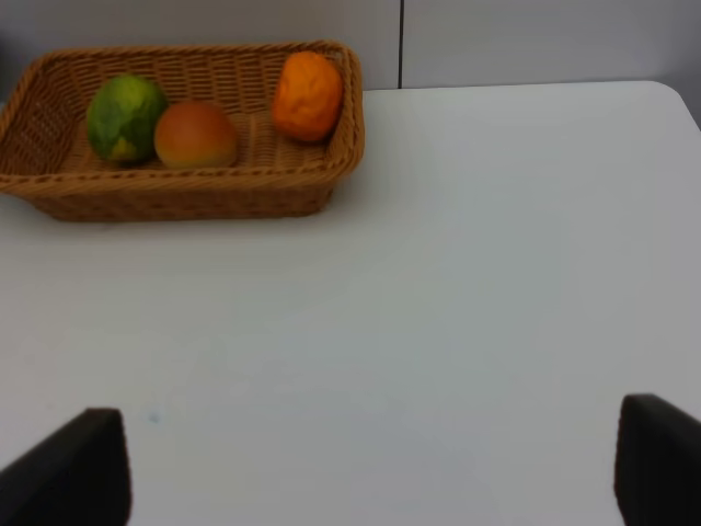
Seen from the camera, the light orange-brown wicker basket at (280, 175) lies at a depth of 48 cm.
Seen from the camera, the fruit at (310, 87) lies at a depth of 54 cm.
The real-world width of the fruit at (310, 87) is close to 5 cm.
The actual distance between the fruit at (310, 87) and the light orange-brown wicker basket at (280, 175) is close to 10 cm.
